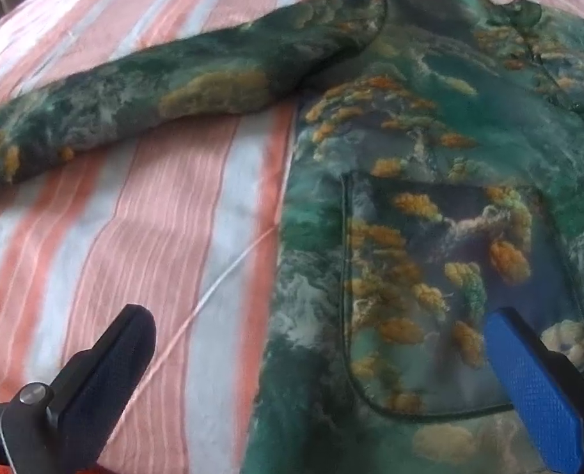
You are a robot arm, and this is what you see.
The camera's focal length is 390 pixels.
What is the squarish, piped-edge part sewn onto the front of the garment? A pocket
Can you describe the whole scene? A dark green garment with orange-brown patches in its print is laid out on a pink, orange and white striped cloth. One sleeve stretches out to the left, and a large pocket is visible on the front. The two dark blue fingers of a gripper reach in from the bottom left and lower right.
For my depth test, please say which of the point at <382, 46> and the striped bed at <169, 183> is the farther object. point at <382, 46>
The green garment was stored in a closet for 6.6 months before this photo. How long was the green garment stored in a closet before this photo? 6.6 months
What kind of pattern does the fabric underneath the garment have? Stripes
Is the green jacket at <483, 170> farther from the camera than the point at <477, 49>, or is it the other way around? point at <477, 49>
